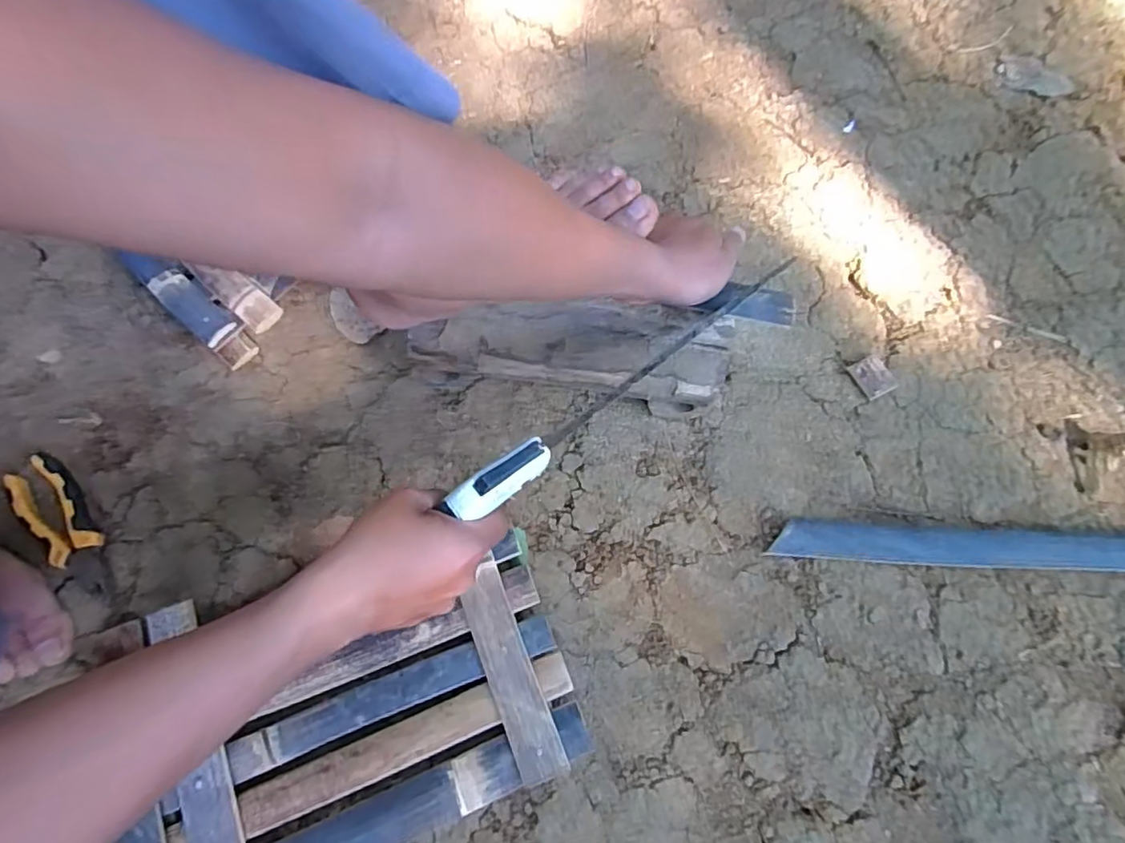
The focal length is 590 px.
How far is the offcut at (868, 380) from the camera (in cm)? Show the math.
Edges: (860, 359), (885, 395)
Physical size ≈ 4.4 cm
Size in the image = √((885 - 860)² + (395 - 359)²) = 44 px
Distance = focal length × physical size / size in the image = 590 × 4.4 / 44 = 59.0 cm
